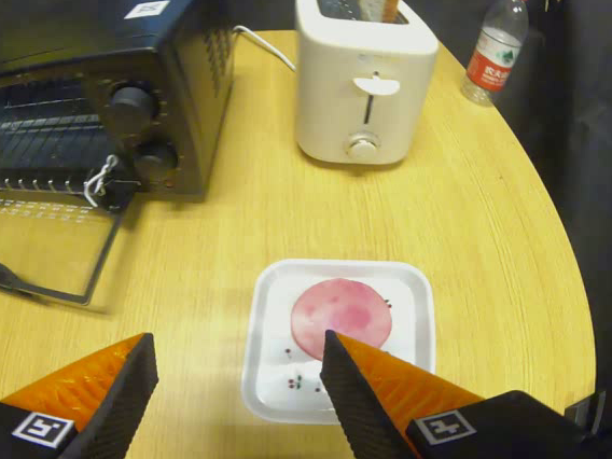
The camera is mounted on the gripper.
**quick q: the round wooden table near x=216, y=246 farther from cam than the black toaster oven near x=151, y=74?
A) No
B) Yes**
B) Yes

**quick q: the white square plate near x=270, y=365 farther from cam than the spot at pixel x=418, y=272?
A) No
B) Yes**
A) No

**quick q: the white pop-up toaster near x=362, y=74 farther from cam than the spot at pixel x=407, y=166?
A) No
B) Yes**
A) No

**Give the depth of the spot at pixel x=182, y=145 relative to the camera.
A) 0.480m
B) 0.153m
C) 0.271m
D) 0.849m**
C) 0.271m

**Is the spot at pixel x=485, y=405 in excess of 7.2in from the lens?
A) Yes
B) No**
B) No

